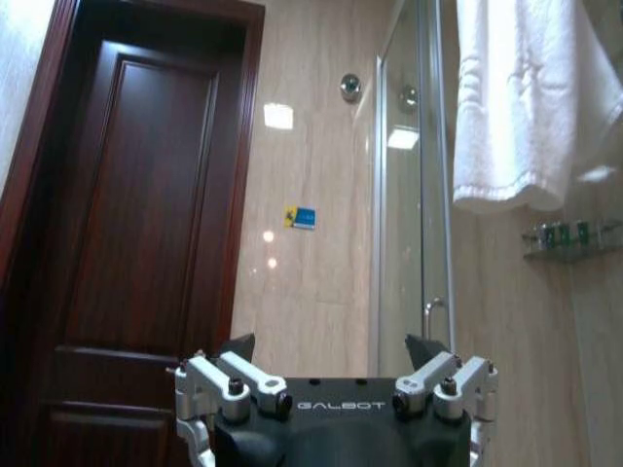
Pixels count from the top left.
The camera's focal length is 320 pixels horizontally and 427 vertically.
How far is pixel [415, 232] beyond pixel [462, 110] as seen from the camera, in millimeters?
Approx. 386mm

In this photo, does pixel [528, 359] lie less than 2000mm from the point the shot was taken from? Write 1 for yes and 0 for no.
1

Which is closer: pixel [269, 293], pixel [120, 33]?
Pixel [269, 293]

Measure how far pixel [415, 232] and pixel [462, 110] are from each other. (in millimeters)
Approx. 423mm

